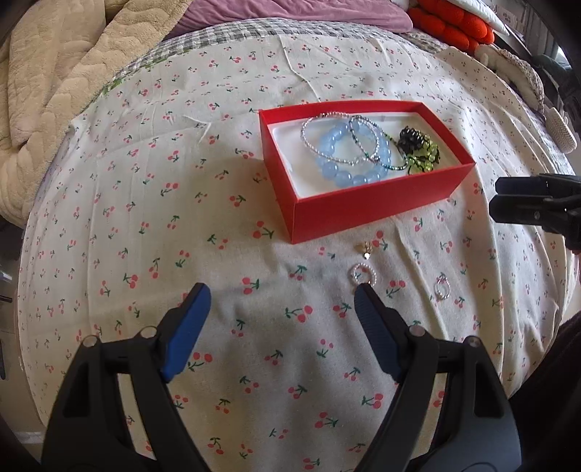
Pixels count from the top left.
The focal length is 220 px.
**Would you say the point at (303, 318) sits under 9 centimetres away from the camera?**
no

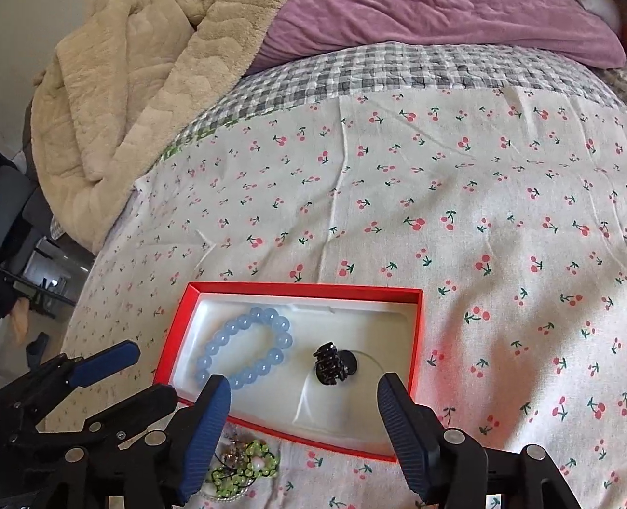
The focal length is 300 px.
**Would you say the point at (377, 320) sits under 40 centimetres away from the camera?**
yes

